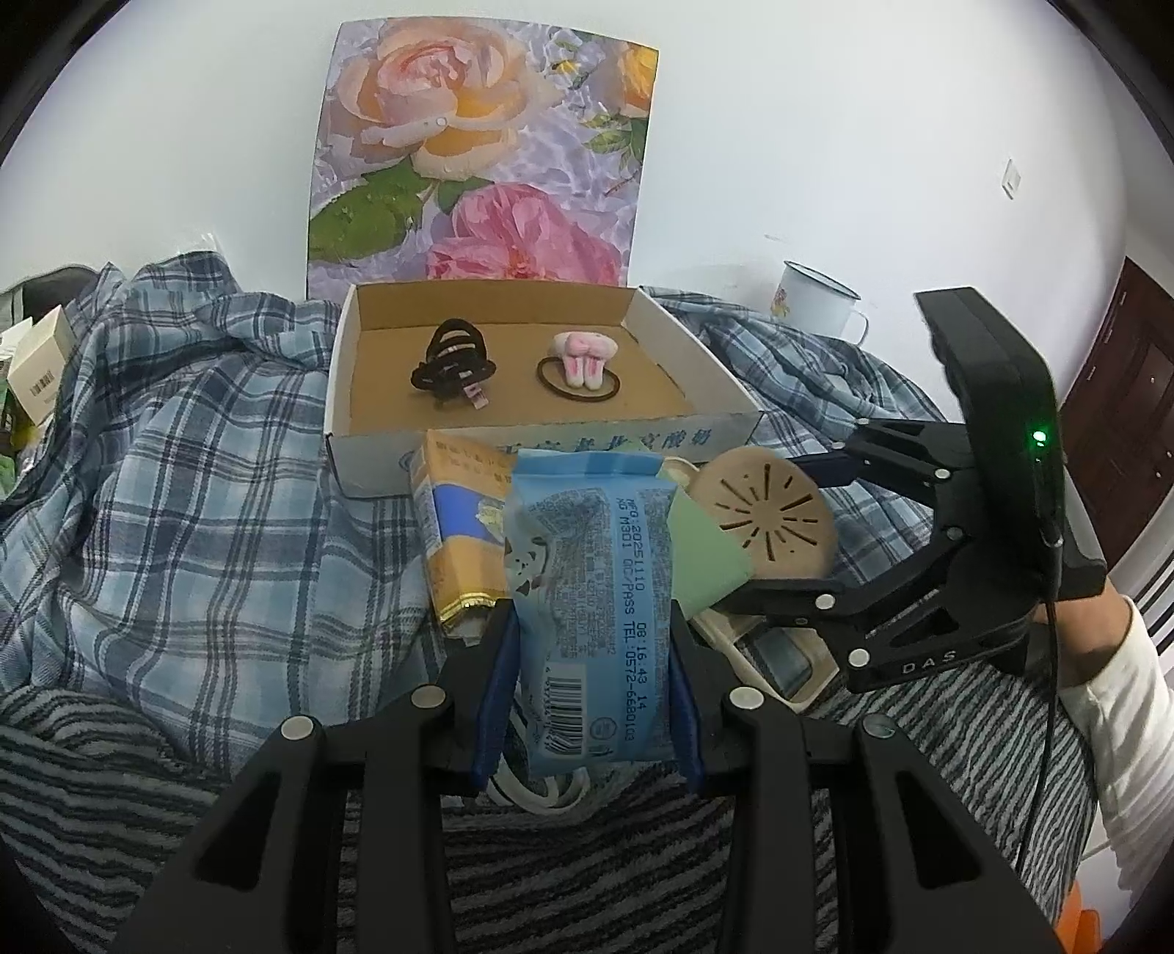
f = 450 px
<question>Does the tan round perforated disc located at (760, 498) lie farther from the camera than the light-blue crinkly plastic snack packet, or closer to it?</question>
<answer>Farther</answer>
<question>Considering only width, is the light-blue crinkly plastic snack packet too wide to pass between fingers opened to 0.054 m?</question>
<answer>No</answer>
